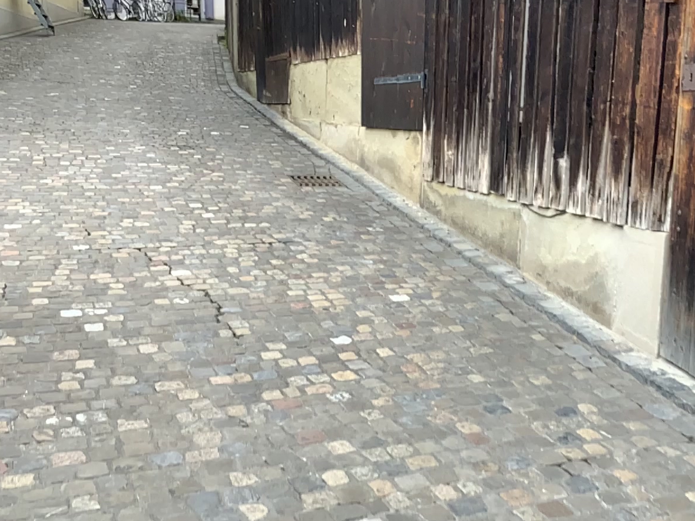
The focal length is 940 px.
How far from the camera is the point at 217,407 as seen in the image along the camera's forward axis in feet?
11.3

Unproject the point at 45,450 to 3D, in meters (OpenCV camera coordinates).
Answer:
(-0.96, 0.61, 3.03)

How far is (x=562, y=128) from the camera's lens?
15.5 ft

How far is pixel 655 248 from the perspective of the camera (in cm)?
398

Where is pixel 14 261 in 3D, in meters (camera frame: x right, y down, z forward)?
(-1.74, 0.01, 5.02)

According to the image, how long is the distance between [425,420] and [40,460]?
4.27 feet

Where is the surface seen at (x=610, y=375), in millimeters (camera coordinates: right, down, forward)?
(1093, 479, 3849)

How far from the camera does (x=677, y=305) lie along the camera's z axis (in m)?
3.80

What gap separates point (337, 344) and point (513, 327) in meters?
0.90

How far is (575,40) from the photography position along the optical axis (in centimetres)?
456

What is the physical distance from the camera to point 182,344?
4.03m

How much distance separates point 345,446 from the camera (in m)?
3.14

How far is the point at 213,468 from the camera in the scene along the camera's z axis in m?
2.96

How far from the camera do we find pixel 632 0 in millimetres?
4042
